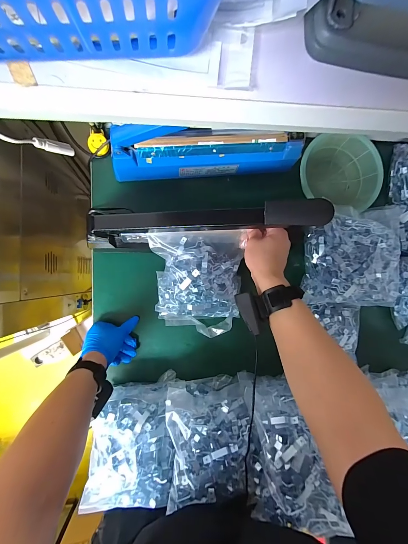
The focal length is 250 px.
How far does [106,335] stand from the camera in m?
0.498

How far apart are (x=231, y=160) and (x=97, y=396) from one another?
0.520 m

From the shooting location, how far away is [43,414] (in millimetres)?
303

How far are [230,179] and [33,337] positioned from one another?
3.764ft

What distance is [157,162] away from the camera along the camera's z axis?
1.660 feet

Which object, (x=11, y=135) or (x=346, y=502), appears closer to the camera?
(x=346, y=502)

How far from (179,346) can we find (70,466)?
1.012 ft

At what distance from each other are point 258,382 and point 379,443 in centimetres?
31.3

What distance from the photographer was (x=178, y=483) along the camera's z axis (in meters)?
0.429

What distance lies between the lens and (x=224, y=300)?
1.623 feet

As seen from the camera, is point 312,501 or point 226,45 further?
point 312,501

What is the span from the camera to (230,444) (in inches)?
17.52

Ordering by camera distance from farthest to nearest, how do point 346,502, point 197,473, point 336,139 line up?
point 336,139, point 197,473, point 346,502

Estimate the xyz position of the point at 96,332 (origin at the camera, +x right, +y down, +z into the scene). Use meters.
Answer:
(-0.214, 0.121, 0.498)

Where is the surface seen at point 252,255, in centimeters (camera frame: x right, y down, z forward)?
(8.0, -2.7, 41.0)

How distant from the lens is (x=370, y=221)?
0.497 m

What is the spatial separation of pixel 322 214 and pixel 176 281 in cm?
26.2

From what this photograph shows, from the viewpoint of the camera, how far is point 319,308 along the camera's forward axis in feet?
1.851

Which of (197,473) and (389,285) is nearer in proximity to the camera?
(197,473)

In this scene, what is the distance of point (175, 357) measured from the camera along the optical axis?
57.1 cm

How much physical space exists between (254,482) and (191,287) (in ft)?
1.266

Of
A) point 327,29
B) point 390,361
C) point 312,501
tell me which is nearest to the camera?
point 327,29

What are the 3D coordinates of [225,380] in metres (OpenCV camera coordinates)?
(0.046, 0.235, 0.544)
